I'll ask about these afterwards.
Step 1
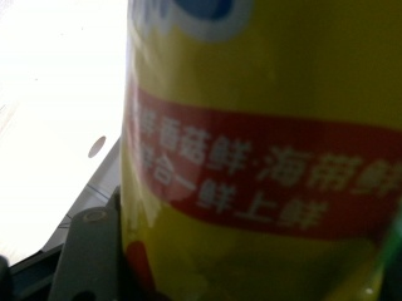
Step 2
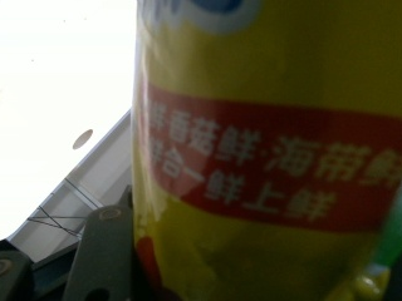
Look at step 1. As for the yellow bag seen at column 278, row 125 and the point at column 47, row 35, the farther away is the point at column 47, row 35.
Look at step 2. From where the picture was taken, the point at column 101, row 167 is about 1770 mm away.
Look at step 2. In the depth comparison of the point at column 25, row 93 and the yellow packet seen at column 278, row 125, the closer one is the yellow packet seen at column 278, row 125.
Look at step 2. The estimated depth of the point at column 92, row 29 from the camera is 298 mm.
